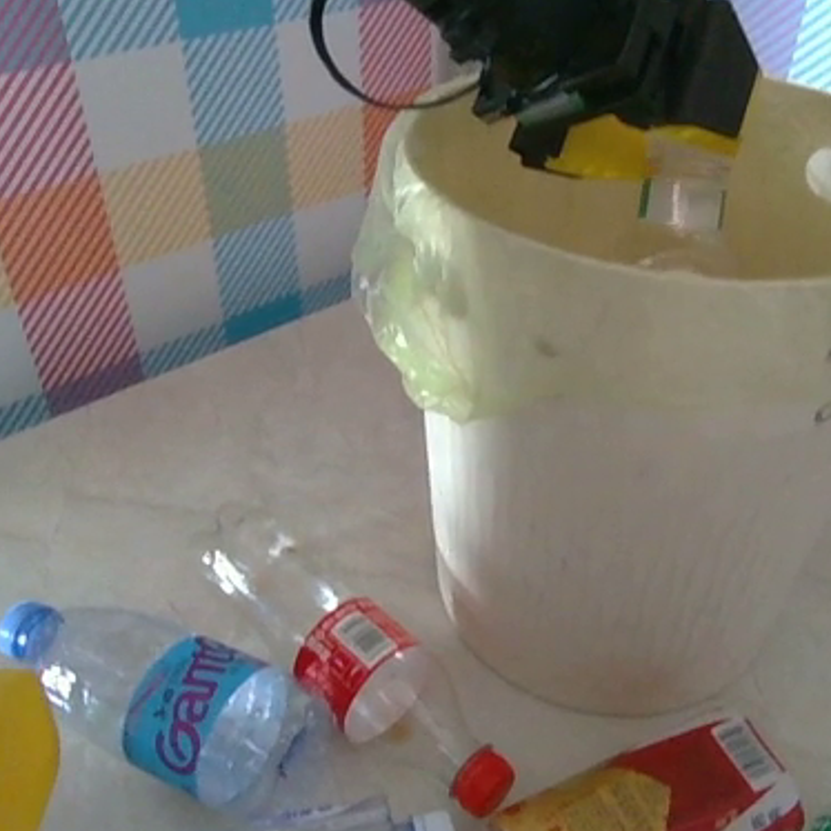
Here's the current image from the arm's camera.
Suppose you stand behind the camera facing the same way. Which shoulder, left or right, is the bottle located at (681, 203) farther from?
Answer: Left.
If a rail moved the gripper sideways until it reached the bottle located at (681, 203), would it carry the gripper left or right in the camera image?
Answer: Right.
